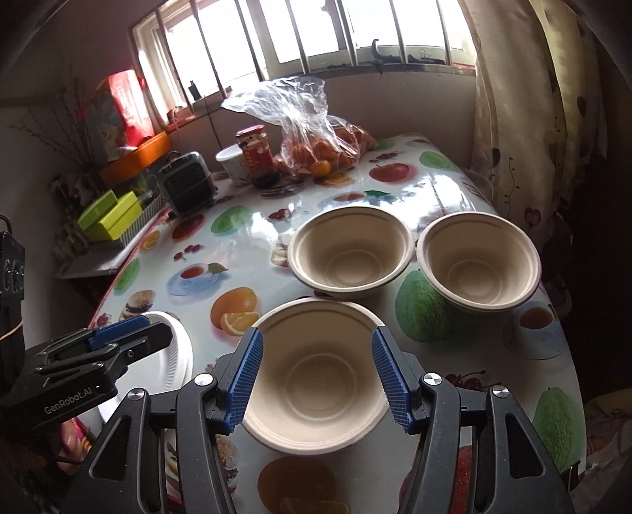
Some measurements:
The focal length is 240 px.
camera proximity point (136, 418) vs point (414, 359): Point (136, 418)
closest between point (199, 344) and point (438, 203): Point (199, 344)
measured depth of point (427, 383): 2.8 inches
viewer distance to point (469, 308): 6.5 inches
point (346, 345) distance to camera: 8.1 inches
point (414, 359) / point (469, 308) distance: 4.5 inches
